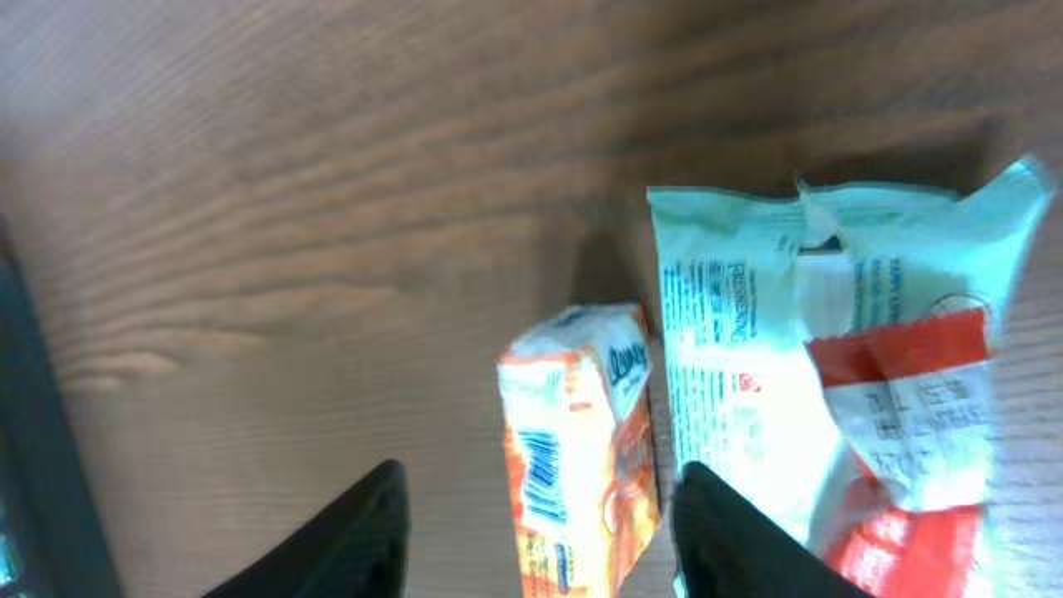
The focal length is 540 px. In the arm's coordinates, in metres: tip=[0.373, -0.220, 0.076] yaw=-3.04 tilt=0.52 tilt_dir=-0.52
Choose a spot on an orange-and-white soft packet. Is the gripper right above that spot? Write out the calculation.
Orange-and-white soft packet: pixel (573, 366)
Spot straight below the gripper: (591, 426)
Error right in the image: about -0.003 m
Error up in the image: about 0.015 m
Image right, in the arm's axes = (cos(yaw), sin(yaw)) = (cos(-3.04), sin(-3.04)) = (-0.995, -0.101)
Image up, in the arm's axes = (-sin(yaw), cos(yaw)) = (0.101, -0.995)
Move = error right * image right + error up * image up = -0.003 * (-0.995, -0.101) + 0.015 * (0.101, -0.995) = (0.005, -0.015) m
New position = tip + move = (0.373, -0.220) + (0.005, -0.015) = (0.378, -0.235) m
Length of the move = sqrt(0.005^2 + (-0.015)^2) = 0.016 m
Lined up (within 0.02 m)? 0.016 < 0.02, so yes
